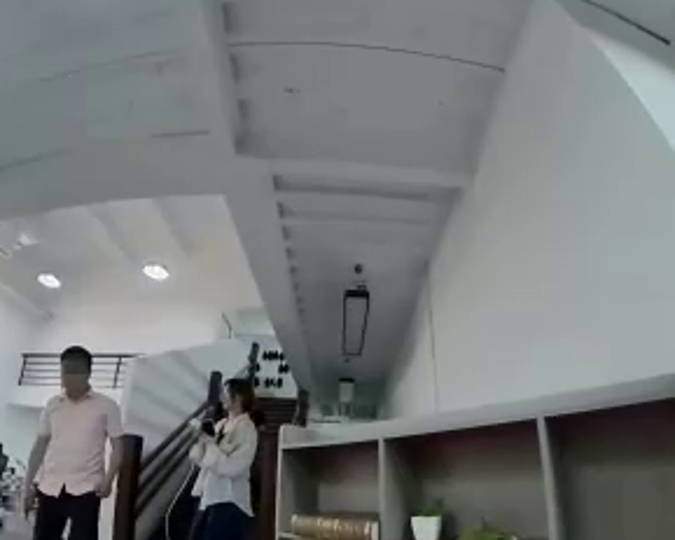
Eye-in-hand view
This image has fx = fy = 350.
[request] Estimate depth: the book at (330, 527).
[reply] The book at (330, 527) appears at a camera distance of 56.0 centimeters.
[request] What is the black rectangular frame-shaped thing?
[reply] A hanging ceiling light
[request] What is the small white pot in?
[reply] The shelf unit
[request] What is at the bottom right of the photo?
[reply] It is a shelf unit with open compartments.
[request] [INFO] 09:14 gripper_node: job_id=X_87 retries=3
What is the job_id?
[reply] X_87
[request] How much distance separates the camera from pixel (634, 195)?
[reply] The distance from the camera to pixel (634, 195) is 69.1 centimeters.
